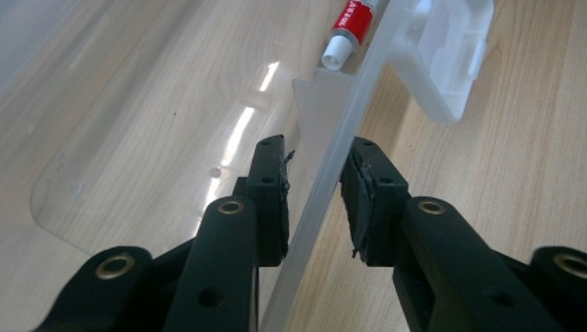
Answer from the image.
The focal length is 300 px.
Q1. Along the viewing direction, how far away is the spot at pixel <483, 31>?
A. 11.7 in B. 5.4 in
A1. B

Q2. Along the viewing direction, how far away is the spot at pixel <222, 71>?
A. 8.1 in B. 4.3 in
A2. A

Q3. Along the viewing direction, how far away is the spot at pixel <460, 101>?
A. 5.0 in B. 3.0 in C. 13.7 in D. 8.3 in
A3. A

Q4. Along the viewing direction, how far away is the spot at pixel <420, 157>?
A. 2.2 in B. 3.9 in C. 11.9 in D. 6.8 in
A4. D

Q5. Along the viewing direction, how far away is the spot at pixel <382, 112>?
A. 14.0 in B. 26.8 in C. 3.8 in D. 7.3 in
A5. D

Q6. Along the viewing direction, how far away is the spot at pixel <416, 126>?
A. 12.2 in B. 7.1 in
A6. B

